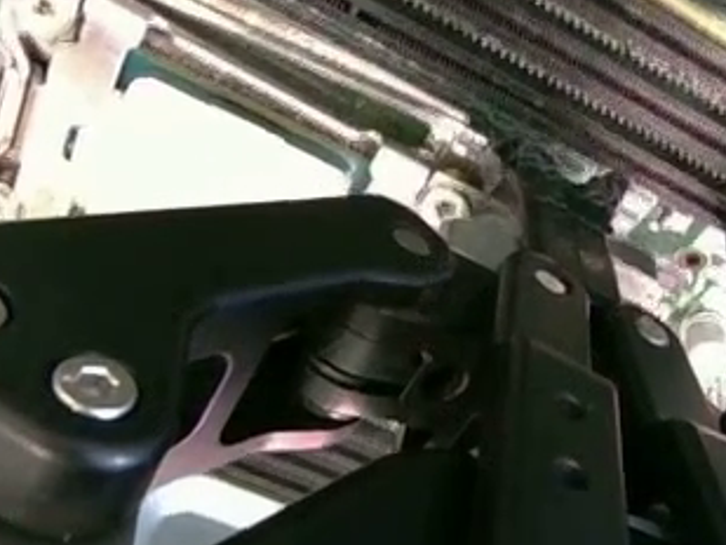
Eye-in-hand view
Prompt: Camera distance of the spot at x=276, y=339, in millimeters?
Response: 104 millimeters

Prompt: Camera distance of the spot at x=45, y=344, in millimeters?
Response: 78 millimeters

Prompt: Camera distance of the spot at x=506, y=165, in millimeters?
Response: 153 millimeters

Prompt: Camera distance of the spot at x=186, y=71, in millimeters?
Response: 150 millimeters

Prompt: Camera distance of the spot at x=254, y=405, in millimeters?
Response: 114 millimeters

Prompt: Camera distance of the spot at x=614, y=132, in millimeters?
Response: 144 millimeters

